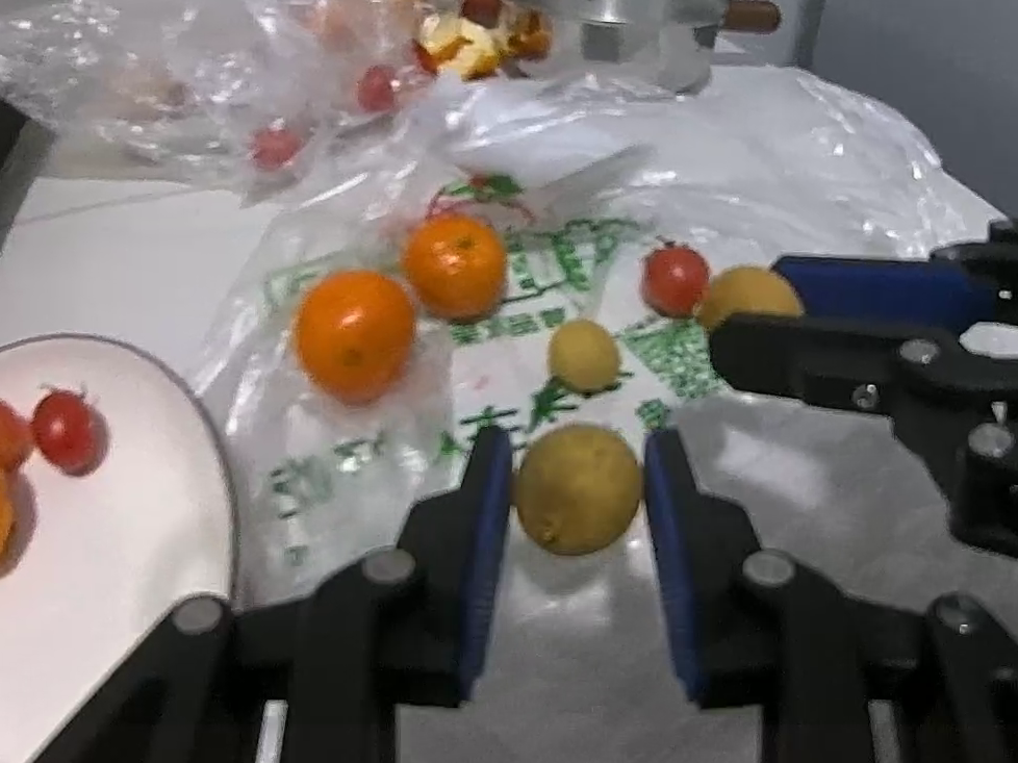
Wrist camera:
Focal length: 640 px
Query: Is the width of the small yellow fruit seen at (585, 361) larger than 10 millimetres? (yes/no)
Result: Yes
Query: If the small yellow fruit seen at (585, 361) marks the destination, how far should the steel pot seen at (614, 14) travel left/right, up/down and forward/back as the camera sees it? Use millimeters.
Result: 22 left, then 200 down, then 162 back
